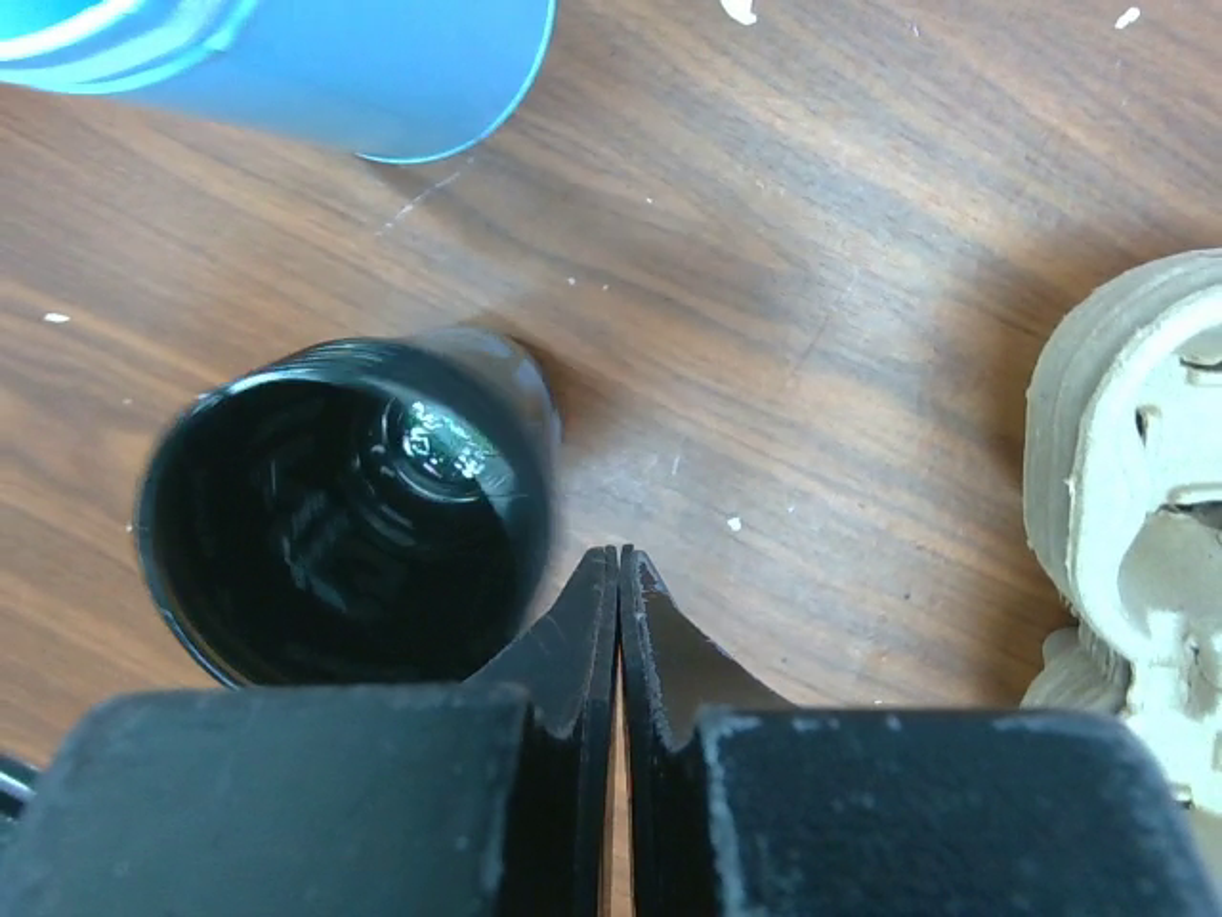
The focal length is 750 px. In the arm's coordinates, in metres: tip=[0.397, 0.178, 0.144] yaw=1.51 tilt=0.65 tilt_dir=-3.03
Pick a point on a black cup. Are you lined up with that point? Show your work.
Black cup: at (346, 505)
Spot straight below the gripper: (668, 435)
Error right in the image ≈ -0.080 m
Error up in the image ≈ -0.004 m
Image right, in the arm's axes = (cos(yaw), sin(yaw)) = (cos(1.51), sin(1.51)) = (0.061, 0.998)
Image up, in the arm's axes = (-sin(yaw), cos(yaw)) = (-0.998, 0.061)
Move = error right · image right + error up · image up = -0.080 · (0.061, 0.998) + (-0.004) · (-0.998, 0.061) = (-0.001, -0.080) m
Goal = tip + move = (0.397, 0.178) + (-0.001, -0.080) = (0.396, 0.098) m
Length of the move = √((-0.001)² + (-0.080)²) = 0.080 m
Lined up (within 0.02 m)? 0.080 ≥ 0.02, so no
